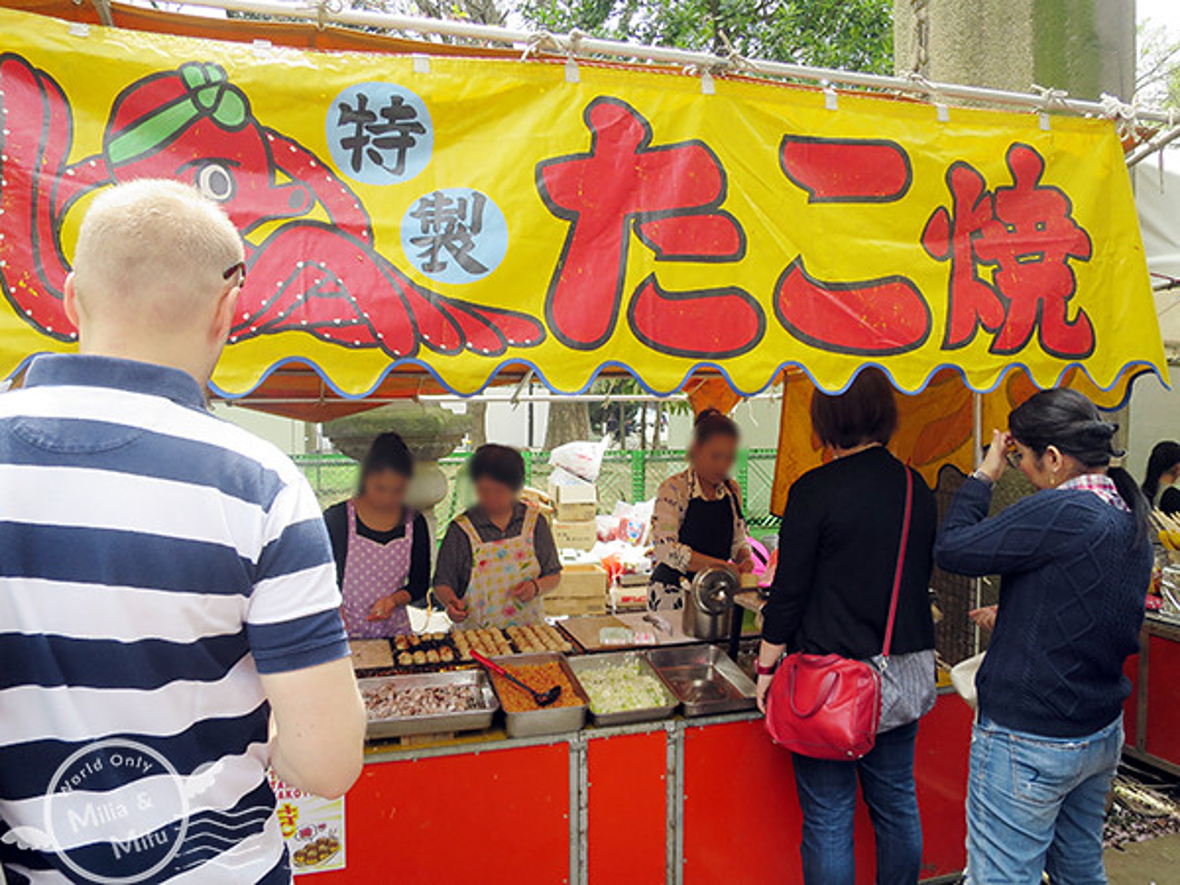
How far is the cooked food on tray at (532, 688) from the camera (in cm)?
323.2
